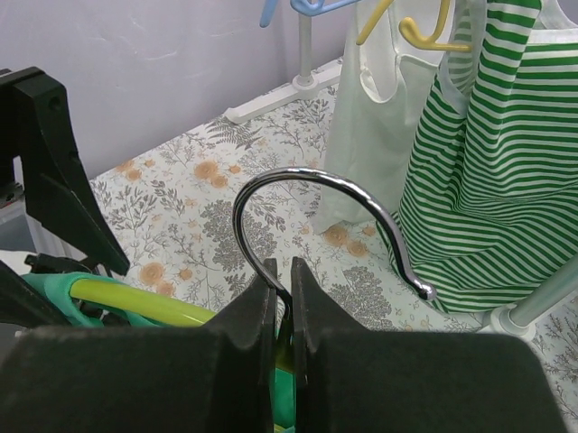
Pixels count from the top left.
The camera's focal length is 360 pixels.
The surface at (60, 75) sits 0.562 meters from the camera.
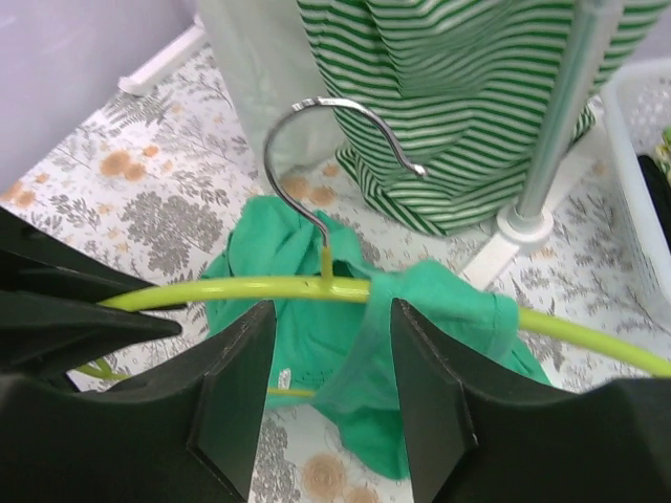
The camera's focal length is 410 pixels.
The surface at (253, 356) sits 0.109 meters from the camera.
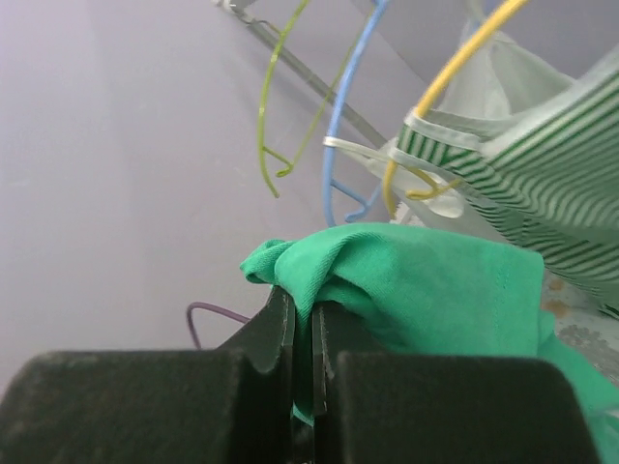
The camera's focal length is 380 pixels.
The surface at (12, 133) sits 0.562 meters from the camera.
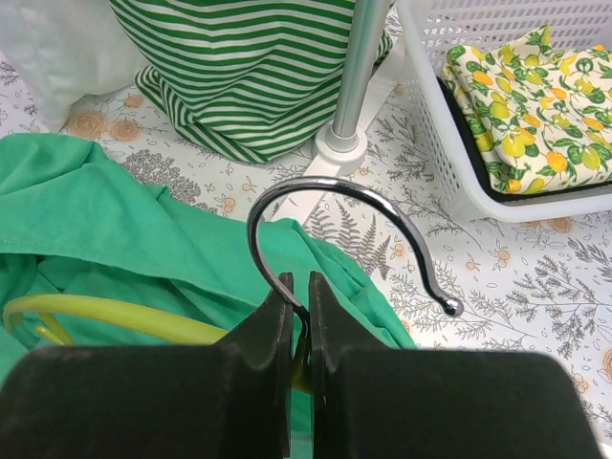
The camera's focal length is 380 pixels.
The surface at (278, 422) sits 0.063 meters from the camera.
